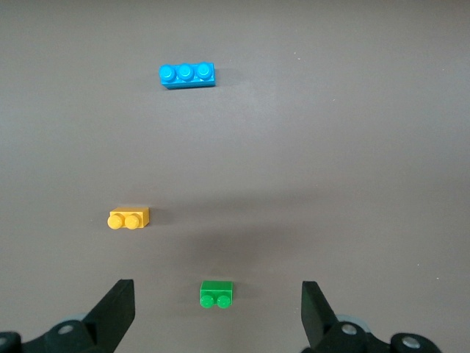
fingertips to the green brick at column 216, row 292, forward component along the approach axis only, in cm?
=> 37.4 cm more.
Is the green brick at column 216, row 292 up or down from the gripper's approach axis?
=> Go down.
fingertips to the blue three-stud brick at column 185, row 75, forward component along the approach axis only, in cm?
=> 34.4 cm more.
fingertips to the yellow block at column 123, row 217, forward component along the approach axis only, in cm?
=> 36.1 cm more.
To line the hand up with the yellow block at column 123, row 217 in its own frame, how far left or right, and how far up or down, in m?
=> Move 0.203 m left and 0.039 m down.
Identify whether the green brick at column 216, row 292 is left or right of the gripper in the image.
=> Left.
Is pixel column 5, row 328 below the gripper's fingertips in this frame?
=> Yes.
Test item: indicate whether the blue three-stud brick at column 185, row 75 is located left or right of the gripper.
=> Pretty sure it's left.
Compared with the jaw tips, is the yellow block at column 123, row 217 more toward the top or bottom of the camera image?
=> The yellow block at column 123, row 217 is closer to the top edge than the jaw tips.
